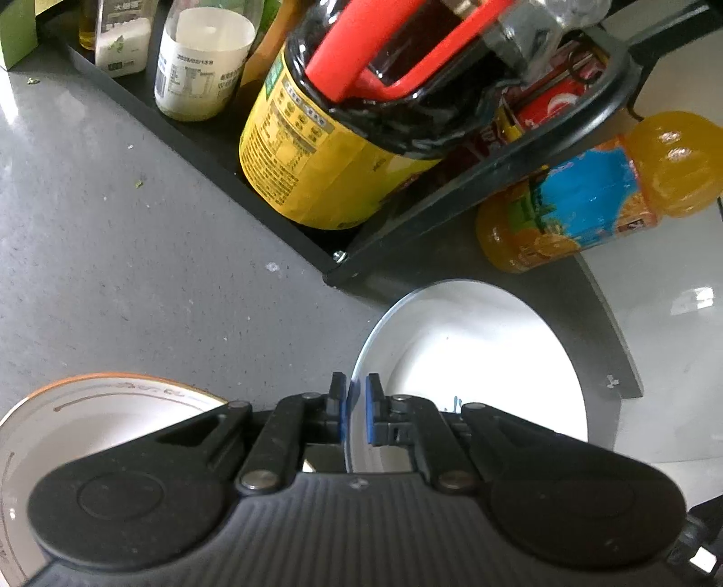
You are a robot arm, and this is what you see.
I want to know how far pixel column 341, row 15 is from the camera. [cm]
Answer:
8.3
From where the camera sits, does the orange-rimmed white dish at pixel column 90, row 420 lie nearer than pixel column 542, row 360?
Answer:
yes
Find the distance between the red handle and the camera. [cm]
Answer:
9.1
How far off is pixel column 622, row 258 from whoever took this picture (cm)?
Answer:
30.2
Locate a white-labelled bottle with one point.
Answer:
column 198, row 68
